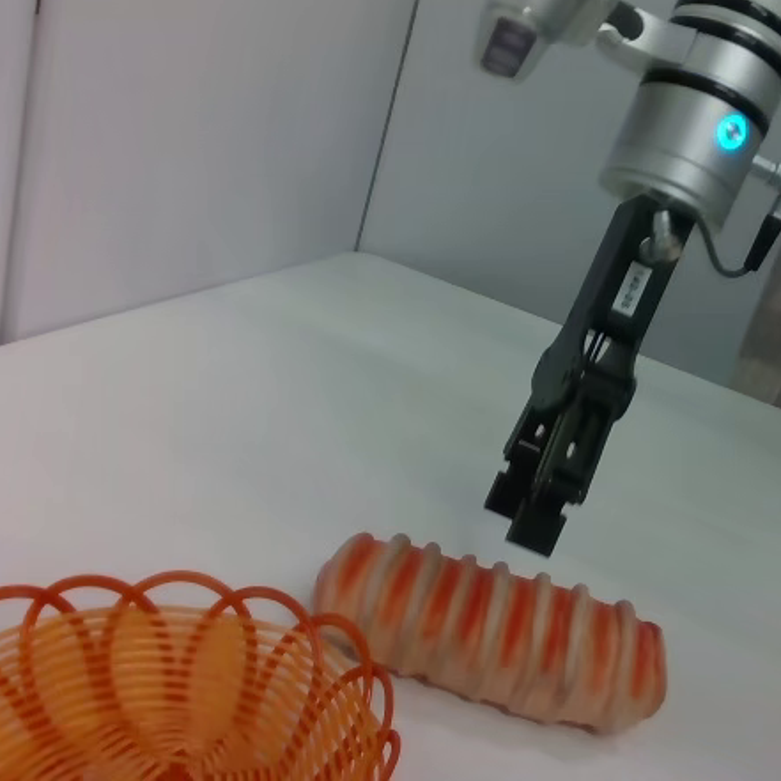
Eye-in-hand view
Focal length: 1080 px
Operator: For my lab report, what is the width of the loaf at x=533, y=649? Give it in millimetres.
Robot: 51 mm
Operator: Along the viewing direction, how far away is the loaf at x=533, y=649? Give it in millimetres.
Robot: 401 mm
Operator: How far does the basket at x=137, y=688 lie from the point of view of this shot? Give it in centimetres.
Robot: 34.4 cm
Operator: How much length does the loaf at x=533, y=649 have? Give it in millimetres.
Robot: 139 mm
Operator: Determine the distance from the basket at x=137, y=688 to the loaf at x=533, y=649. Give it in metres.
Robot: 0.138 m
